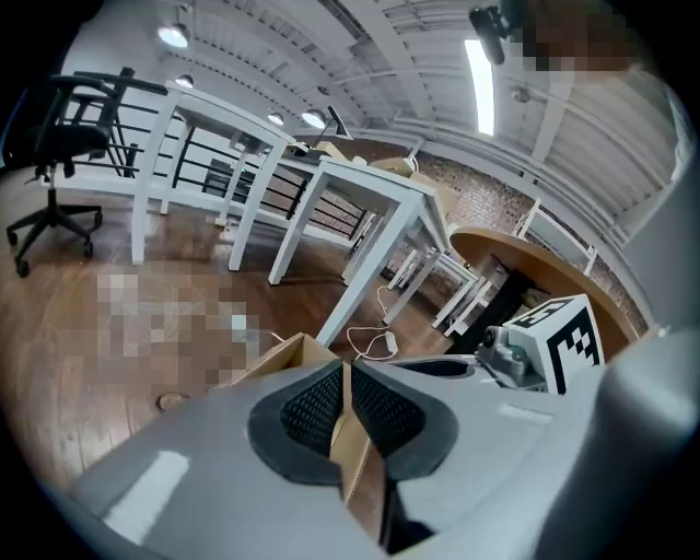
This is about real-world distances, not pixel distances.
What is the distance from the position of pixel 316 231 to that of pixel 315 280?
1.481 m

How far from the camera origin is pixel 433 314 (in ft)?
6.987

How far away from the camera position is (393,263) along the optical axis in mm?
2799

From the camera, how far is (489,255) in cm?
40.0

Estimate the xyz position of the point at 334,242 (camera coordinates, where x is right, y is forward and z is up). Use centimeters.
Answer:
(-23.5, 284.6, 62.6)

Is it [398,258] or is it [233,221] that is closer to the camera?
[233,221]

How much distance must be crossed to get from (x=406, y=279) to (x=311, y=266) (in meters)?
1.680

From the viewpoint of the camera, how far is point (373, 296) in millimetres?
1612

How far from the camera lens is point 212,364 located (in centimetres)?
39.6

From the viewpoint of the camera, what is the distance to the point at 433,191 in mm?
401

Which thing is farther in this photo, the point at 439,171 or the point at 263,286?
the point at 439,171

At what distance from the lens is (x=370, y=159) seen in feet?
10.371

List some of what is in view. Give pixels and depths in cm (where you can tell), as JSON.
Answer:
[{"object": "white table leg", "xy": [370, 259], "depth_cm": 52.2}, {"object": "white cable", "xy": [376, 333]}]

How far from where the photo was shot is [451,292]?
2.228 meters

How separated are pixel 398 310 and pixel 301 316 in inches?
30.11

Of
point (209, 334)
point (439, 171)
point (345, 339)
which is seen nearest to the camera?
point (209, 334)

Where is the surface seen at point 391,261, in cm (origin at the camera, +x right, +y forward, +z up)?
(75.8, 281.9, 27.9)

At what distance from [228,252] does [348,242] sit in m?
2.427
